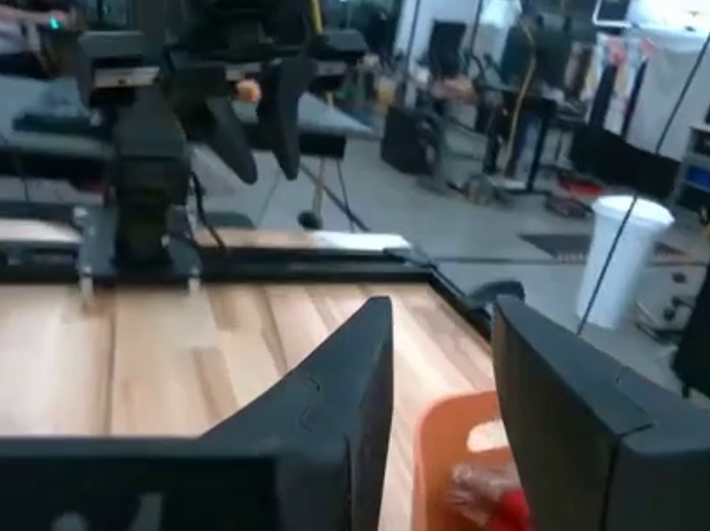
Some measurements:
- Are my finger tips less than 100 mm off from the basket at (x=455, y=448)? Return a boolean.
- False
